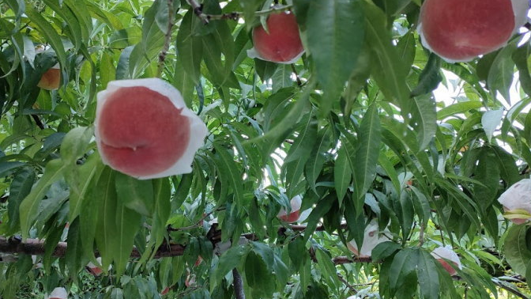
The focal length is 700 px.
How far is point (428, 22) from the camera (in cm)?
61.1
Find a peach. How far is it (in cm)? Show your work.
Position in the image: (146, 129)
Edge pixels: (97, 100), (193, 156)
Apparent span = √((193 - 97)² + (156 - 100)²) = 111 px
Physical span ≈ 10.1 cm
Distance = focal length × physical span / apparent span = 700 × 10.1 / 111 = 63.7 cm
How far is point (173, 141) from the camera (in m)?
0.648
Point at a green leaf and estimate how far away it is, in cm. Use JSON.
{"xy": [334, 38], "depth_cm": 50.5}
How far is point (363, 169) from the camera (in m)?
0.851
